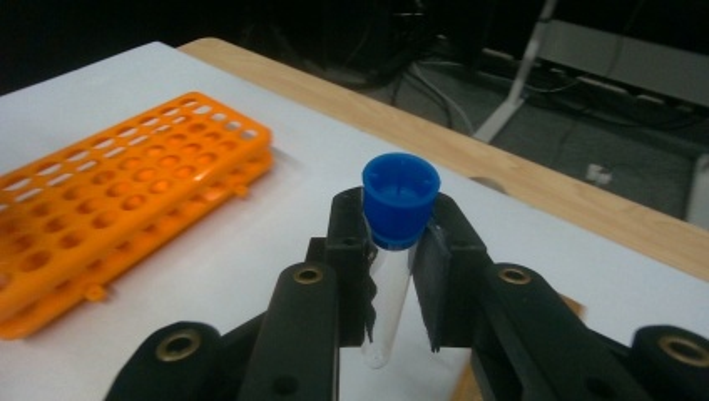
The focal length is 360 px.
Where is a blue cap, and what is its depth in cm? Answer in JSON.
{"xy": [387, 171], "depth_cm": 7.7}
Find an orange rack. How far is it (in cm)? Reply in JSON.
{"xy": [99, 203], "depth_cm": 27.5}
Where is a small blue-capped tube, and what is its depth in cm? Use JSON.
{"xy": [407, 211], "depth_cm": 7.4}
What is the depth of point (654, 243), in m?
0.348
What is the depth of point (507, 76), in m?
1.856
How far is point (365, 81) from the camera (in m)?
1.680
